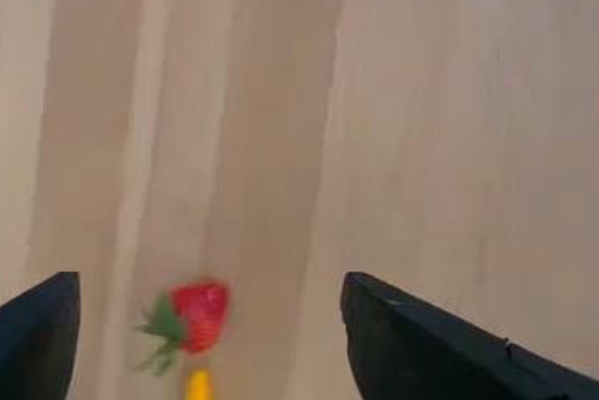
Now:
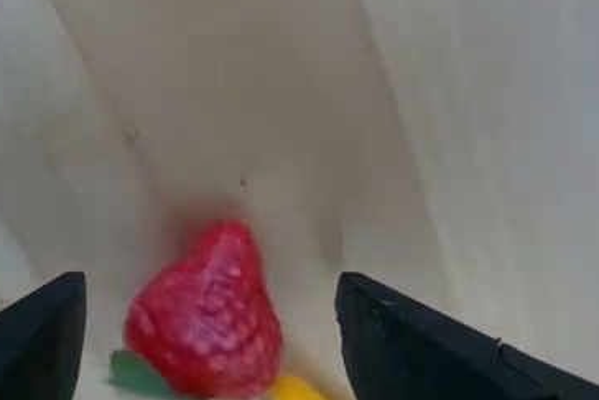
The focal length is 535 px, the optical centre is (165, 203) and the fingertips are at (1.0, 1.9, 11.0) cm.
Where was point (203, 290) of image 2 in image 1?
[206, 300]
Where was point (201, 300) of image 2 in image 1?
[203, 305]
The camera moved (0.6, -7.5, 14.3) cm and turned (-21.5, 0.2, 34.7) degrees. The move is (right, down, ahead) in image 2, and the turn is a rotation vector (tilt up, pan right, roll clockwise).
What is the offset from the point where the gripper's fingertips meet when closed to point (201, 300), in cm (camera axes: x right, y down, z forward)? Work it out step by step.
Same point in image 1: (203, 305)
Lens distortion: small
Corrected for the turn = (203, 305) rotated by (21.5, -0.2, -34.7) degrees = (193, 74)
Disparity in y = 74 - 300 = -226 px
Pixels from centre = 74 - 203 = -129 px
Depth = (focal length * move down - pixels from centre * move ahead) / disparity = (535 * (-7.5) - (-129) * 14.3) / (-226) = (-4012.5 - (-1844.7)) / (-226) = -2167.8 / (-226) = 9.6 cm
Right of the camera = (x - centre x) * depth / focal length = (201 - 165) * 9.6 / 535 = 0.6 cm
Down from the camera = (y - centre y) * depth / focal length = (300 - 203) * 9.6 / 535 = 1.7 cm
From the fingertips = (right, down, depth) - fingertips = (0.6, 1.7, 9.6) - (1.0, 1.9, 11.0) = (-0.4, -0.2, -1.4) cm
Would the fingertips close on that exact spot? yes
